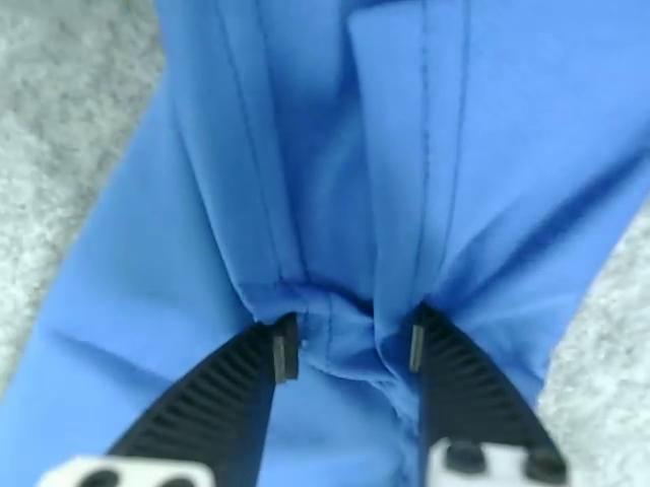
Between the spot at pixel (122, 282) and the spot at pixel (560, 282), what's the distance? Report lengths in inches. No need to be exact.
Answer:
4
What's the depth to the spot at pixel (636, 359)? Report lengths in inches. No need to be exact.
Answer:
5
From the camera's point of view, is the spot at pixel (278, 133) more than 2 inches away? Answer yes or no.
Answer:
yes
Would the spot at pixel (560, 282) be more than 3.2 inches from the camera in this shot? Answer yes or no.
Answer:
yes
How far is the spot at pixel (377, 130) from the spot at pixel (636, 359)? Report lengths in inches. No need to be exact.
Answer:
4
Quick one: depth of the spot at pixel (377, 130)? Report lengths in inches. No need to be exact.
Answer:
4
